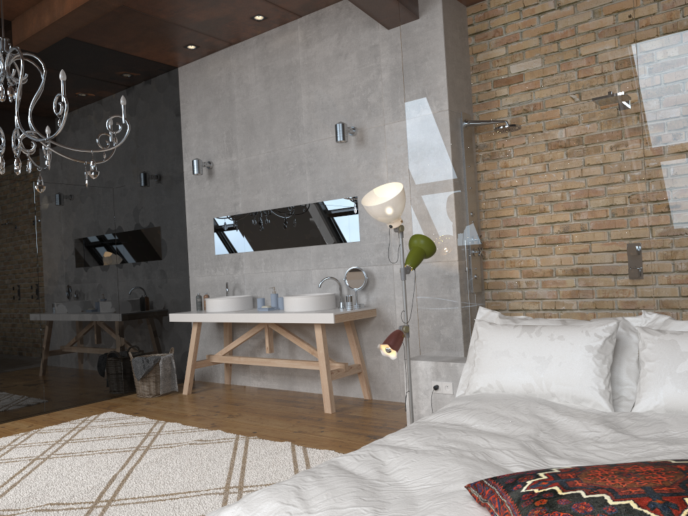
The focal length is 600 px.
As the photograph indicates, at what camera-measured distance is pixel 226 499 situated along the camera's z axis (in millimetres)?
2883

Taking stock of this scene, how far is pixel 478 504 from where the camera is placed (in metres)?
1.65

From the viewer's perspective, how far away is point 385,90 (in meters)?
4.79

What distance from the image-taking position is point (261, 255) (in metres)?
5.70

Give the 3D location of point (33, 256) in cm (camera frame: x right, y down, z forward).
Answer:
(-266, -1, 511)

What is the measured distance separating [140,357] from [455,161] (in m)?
3.49

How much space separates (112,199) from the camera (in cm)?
572

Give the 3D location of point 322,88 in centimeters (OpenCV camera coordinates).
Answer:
(-18, -148, 519)

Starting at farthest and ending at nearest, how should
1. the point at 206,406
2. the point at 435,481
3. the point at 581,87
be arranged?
the point at 206,406 → the point at 581,87 → the point at 435,481

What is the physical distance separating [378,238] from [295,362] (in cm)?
127

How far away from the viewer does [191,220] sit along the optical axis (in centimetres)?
633

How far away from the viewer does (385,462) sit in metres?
2.13

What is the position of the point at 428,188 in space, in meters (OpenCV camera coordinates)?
(0.55, -0.45, 3.86)

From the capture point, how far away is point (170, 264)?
20.3 ft

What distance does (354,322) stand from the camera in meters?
5.03

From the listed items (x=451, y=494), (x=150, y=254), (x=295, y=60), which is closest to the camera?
(x=451, y=494)

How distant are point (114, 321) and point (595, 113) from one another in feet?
14.8

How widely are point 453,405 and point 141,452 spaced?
81.1 inches

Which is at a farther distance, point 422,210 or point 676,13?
point 422,210

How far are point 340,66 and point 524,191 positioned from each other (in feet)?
7.54

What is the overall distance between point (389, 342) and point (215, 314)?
2.31 m

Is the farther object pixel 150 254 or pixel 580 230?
pixel 150 254

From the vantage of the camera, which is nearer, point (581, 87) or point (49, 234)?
point (581, 87)
